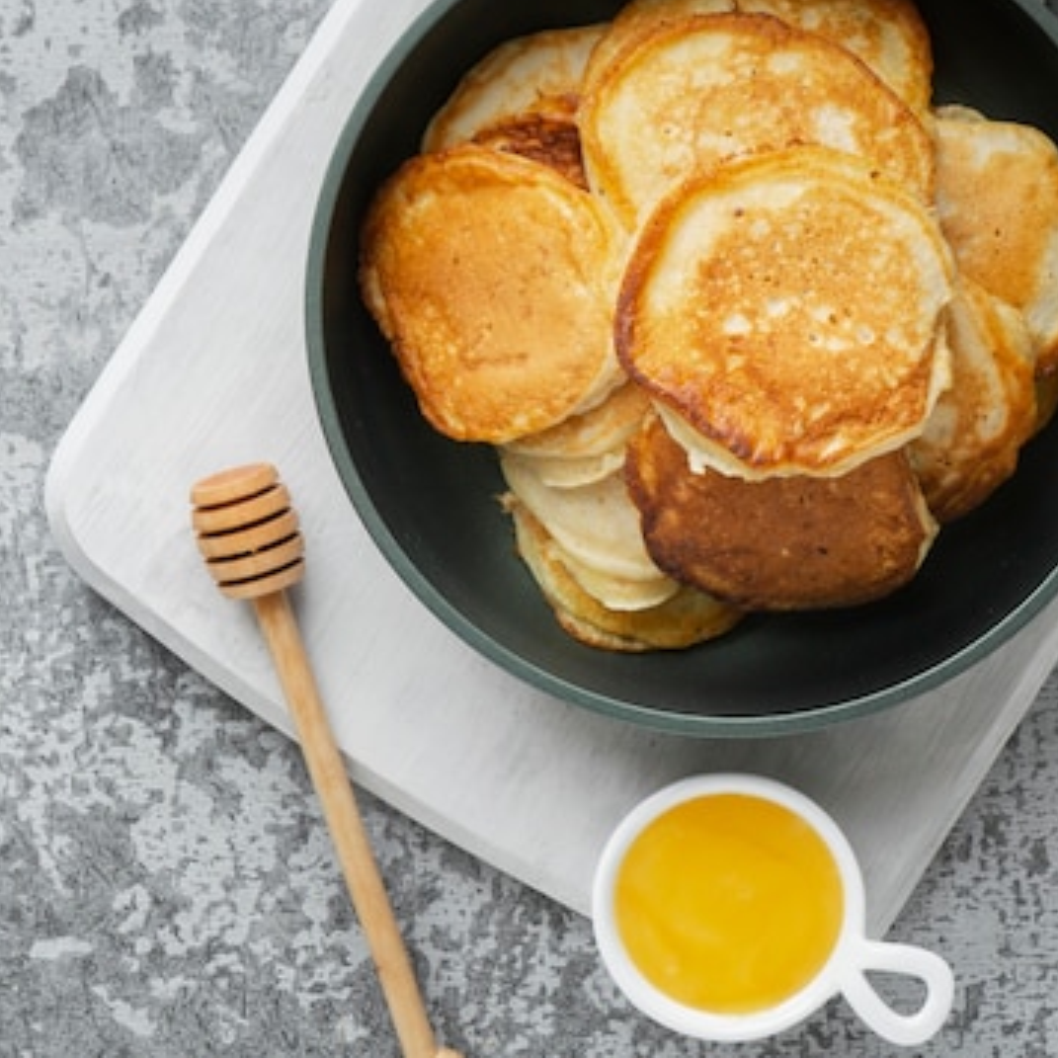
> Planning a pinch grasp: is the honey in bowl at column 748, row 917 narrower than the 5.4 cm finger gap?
nope
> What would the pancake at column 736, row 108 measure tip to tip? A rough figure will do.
9 cm
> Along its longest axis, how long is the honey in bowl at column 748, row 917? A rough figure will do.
11 cm
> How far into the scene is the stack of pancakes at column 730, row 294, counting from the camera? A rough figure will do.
83 cm
